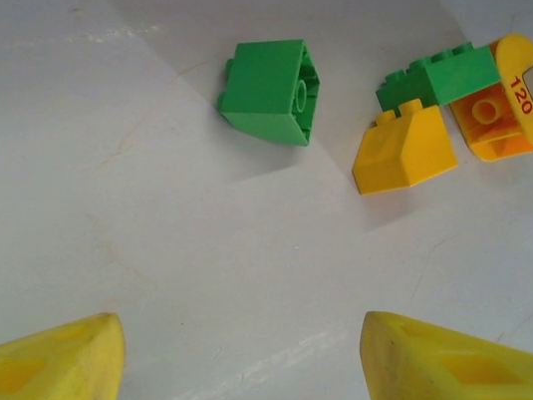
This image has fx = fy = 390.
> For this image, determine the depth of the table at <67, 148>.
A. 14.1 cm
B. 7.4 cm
A
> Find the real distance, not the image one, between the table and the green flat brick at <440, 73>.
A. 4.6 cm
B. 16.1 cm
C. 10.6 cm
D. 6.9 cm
B
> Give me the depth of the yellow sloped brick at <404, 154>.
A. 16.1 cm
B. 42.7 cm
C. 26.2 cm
A
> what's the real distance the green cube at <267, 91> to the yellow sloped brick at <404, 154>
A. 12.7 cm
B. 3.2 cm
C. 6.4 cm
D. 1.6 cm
C
